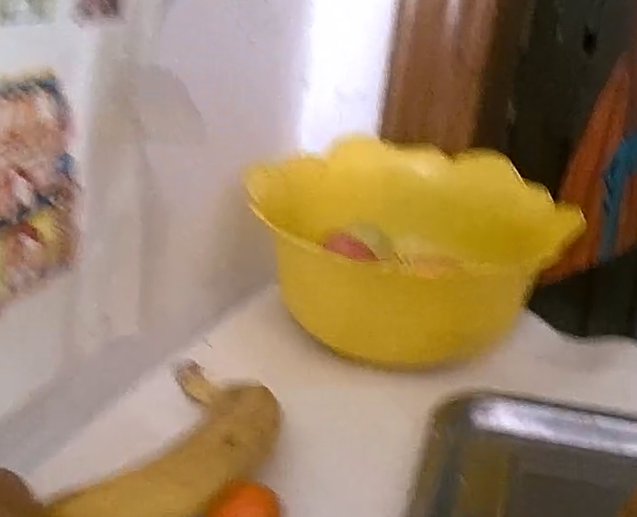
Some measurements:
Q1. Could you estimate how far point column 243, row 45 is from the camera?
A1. 45.7 cm

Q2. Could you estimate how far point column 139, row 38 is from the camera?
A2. 35.0 cm

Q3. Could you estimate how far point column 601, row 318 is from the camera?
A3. 121.3 cm

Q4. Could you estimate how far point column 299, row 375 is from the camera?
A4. 41.5 cm

